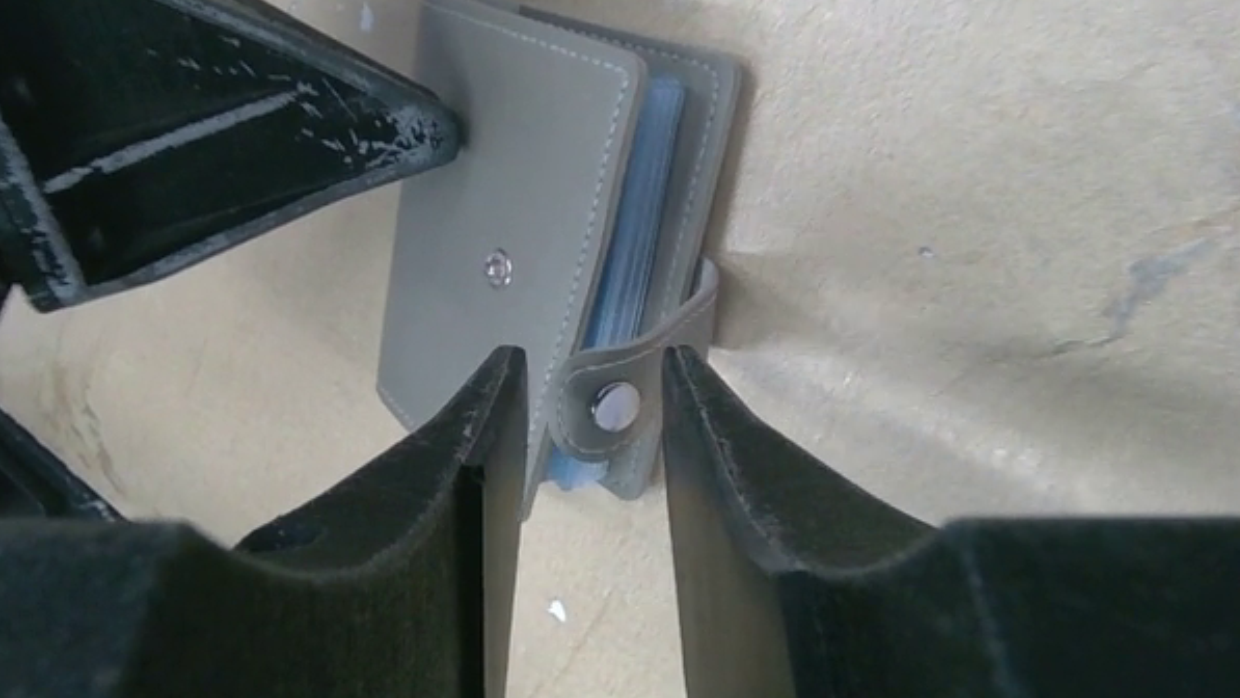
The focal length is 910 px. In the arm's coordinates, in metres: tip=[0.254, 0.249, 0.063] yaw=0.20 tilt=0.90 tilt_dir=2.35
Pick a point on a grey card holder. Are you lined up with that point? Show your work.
Grey card holder: at (545, 77)
Spot straight below the gripper: (705, 316)
Gap right in the picture ≈ -0.030 m
Gap up in the picture ≈ 0.047 m
Picture right, in the arm's axes = (cos(yaw), sin(yaw)) = (cos(0.20), sin(0.20)) = (0.980, 0.199)
Picture up, in the arm's axes = (-sin(yaw), cos(yaw)) = (-0.199, 0.980)
Move = gap right × picture right + gap up × picture up = -0.030 × (0.980, 0.199) + 0.047 × (-0.199, 0.980) = (-0.039, 0.040) m
New position = tip + move = (0.254, 0.249) + (-0.039, 0.040) = (0.215, 0.289) m
Length of the move = √((-0.039)² + 0.040²) = 0.056 m
Lined up (within 0.02 m)? 0.056 ≥ 0.02, so no
